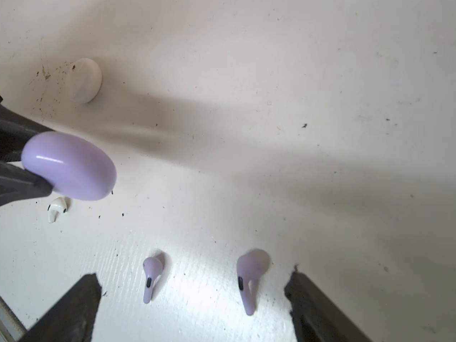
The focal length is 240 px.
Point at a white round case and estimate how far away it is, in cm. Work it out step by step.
Pixel: (84, 80)
Endpoints: (73, 101), (94, 61)
Apparent size = sqrt((94 - 73)**2 + (101 - 61)**2) = 45 px
Actual size ~ 4.8 cm
Distance = focal length * actual size / apparent size = 240 * 4.8 / 45 = 25.6 cm
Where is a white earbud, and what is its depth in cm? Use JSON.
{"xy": [56, 208], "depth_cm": 25.4}
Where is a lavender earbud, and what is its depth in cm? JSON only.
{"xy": [250, 277], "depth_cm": 14.7}
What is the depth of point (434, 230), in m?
0.120
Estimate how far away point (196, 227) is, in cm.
18.2
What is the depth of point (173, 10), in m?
0.245
